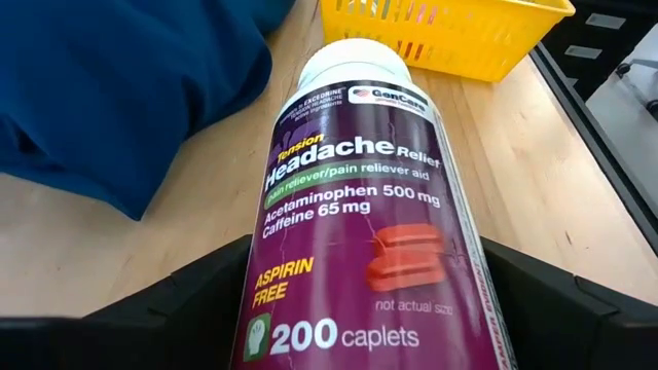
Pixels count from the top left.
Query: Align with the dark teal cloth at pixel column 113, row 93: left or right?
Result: left
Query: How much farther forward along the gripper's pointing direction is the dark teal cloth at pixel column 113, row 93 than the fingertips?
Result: 1.9 cm
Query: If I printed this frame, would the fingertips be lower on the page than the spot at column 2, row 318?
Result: no
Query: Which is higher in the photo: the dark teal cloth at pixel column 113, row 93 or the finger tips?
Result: the dark teal cloth at pixel column 113, row 93
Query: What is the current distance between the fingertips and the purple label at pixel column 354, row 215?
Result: 4.4 cm
